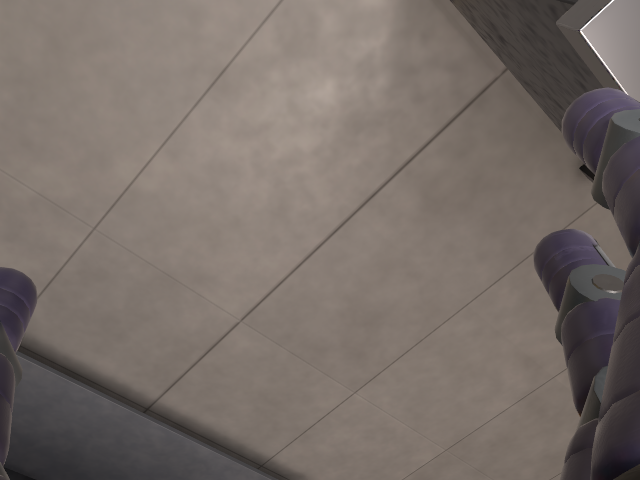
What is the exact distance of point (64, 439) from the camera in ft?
4.925

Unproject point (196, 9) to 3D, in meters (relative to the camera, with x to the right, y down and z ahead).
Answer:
(-0.244, -0.455, 1.034)

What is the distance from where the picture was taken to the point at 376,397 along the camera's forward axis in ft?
5.401

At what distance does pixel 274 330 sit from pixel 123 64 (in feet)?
2.568

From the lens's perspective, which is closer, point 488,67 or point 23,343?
point 488,67

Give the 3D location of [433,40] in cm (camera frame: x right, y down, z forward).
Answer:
(23.8, -41.8, 109.9)

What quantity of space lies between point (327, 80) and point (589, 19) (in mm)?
820

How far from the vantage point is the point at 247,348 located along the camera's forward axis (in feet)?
4.924

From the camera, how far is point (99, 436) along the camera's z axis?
150.6 cm

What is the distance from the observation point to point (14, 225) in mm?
1246

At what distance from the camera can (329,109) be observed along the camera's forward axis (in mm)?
1158

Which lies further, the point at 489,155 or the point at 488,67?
the point at 489,155

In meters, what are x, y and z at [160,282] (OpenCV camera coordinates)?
(-0.415, 0.110, 1.361)

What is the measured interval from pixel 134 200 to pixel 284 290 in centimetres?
44.5

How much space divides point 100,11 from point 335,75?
1.580 ft

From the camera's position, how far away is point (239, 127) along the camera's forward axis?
3.819ft

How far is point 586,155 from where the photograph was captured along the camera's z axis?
0.131m

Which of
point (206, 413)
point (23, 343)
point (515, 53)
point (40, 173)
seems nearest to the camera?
point (515, 53)

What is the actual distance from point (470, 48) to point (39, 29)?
0.876 m

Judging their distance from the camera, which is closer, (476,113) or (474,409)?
(476,113)

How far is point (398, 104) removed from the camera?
116.4 centimetres

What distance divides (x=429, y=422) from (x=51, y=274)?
1.228 meters

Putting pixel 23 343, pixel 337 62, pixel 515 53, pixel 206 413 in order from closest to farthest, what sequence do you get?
pixel 515 53
pixel 337 62
pixel 23 343
pixel 206 413
